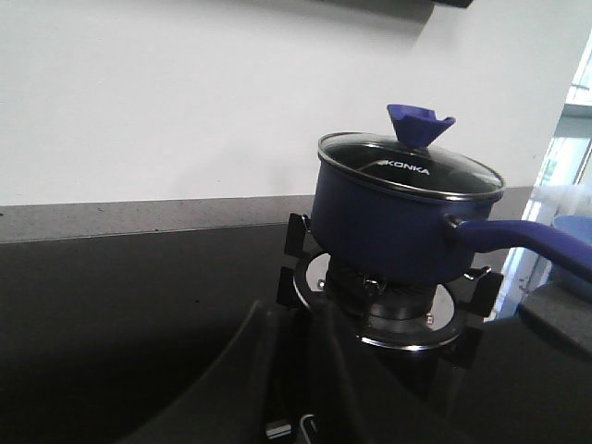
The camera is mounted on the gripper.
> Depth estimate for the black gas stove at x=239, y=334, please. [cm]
9.9
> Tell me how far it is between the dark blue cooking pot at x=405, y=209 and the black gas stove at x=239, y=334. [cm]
27.8
